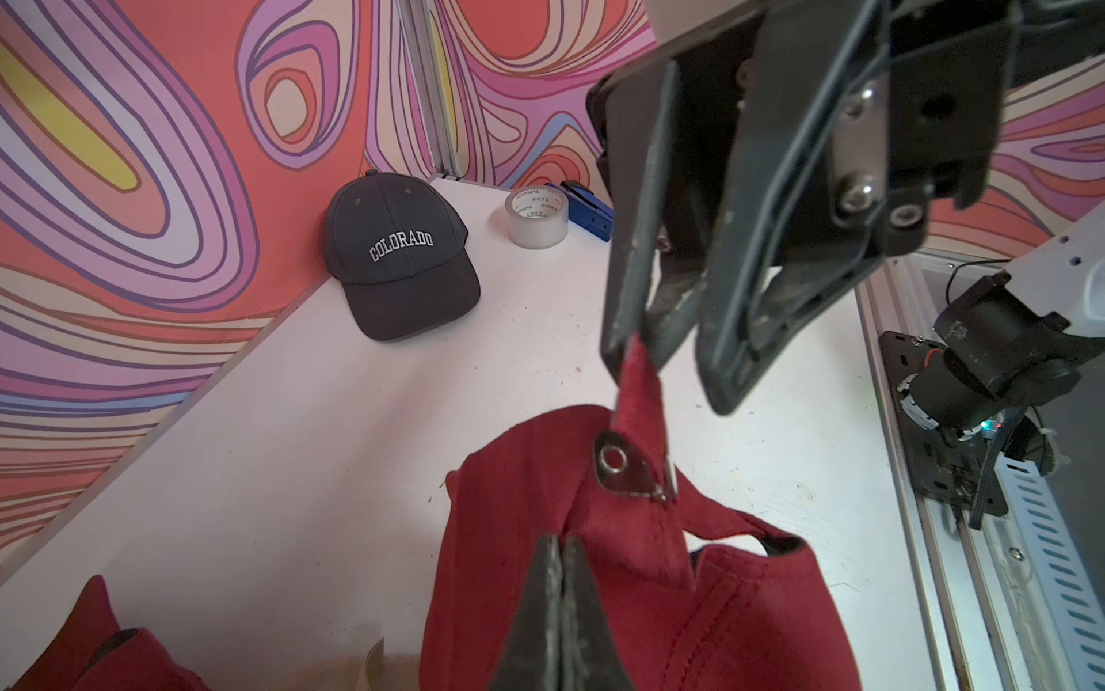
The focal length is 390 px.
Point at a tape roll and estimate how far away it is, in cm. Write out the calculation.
Pixel: (535, 205)
Endpoints: (509, 221), (568, 214)
Apparent size = √((568 - 509)² + (221 - 214)²) = 59 px
Physical size ≈ 8.9 cm
Distance = focal length × physical size / apparent size = 390 × 8.9 / 59 = 58.8 cm
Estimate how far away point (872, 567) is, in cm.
32.2
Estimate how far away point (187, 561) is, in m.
0.326
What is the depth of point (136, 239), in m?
0.382
